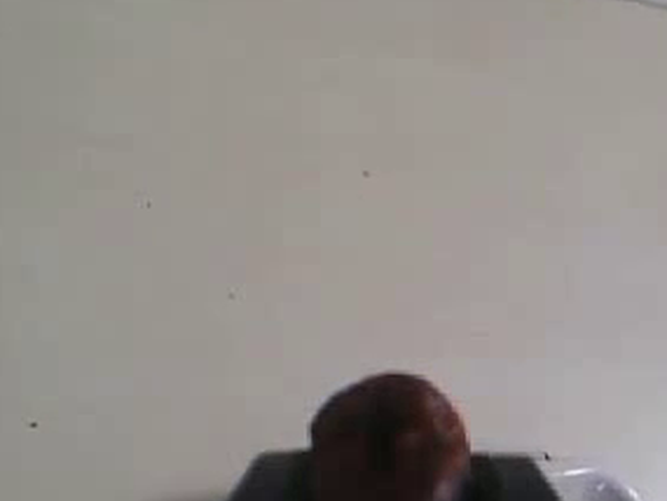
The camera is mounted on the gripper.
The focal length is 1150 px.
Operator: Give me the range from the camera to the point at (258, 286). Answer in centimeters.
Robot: 37.1
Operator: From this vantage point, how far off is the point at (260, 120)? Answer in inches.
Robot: 15.3
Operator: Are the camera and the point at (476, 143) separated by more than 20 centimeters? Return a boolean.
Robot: True
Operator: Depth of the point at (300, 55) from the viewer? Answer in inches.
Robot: 16.0
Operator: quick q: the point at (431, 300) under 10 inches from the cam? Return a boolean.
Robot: False
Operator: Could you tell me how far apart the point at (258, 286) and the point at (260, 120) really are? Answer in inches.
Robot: 2.3
